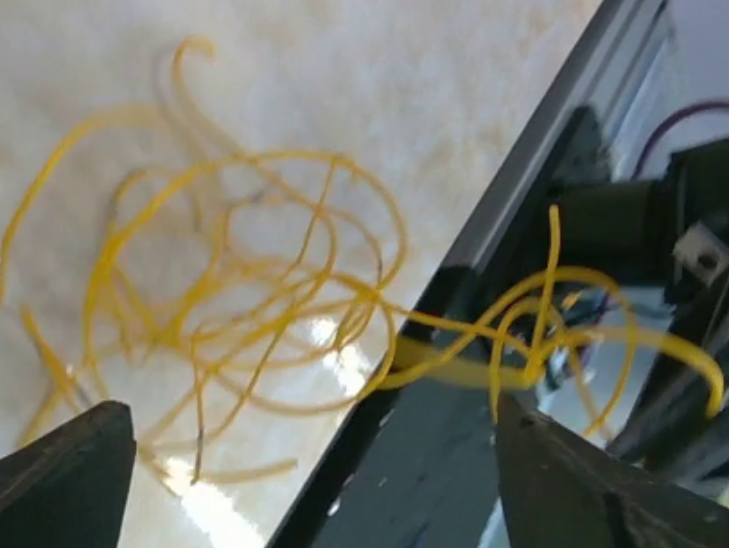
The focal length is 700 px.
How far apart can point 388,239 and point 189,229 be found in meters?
0.112

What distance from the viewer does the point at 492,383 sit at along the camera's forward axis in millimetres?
375

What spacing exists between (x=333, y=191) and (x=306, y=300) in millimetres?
46

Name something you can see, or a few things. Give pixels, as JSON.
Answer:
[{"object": "cables", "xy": [207, 308]}]

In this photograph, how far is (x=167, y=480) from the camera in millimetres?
217

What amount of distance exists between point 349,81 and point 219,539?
0.605 feet

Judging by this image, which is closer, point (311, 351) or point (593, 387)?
point (311, 351)

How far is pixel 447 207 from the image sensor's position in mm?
356

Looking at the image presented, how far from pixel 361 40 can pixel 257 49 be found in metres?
0.062

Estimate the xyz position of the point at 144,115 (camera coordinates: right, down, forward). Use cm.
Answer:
(-6.7, -4.8, 21.1)

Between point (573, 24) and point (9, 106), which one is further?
point (573, 24)

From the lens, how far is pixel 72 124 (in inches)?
7.56

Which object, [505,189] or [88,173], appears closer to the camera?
[88,173]

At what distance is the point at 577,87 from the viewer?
48.0 centimetres

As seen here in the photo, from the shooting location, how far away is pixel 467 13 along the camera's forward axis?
0.368m

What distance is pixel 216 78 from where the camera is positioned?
0.234m

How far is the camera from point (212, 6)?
0.233 metres

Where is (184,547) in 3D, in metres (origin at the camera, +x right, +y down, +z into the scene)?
(-0.060, 0.091, 0.223)
